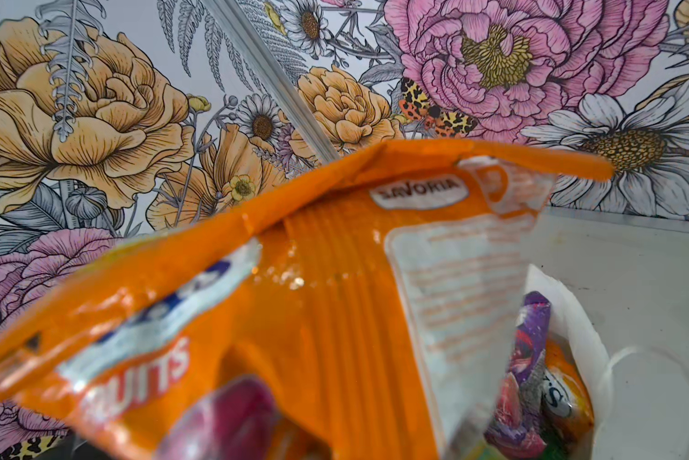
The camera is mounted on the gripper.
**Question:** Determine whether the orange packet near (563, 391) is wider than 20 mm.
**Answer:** yes

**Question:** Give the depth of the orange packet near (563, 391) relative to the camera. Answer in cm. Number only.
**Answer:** 30.0

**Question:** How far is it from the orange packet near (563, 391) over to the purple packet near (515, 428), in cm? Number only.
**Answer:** 7.2

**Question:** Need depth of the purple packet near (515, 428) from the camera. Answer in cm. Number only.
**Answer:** 26.8

